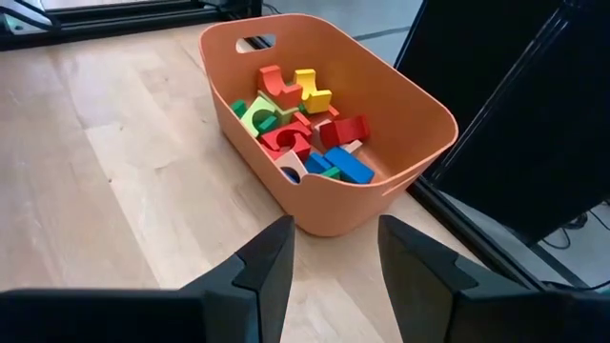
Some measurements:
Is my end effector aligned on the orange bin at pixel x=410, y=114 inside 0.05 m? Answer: nope
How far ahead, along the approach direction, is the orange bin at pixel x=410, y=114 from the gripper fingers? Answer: 265 mm
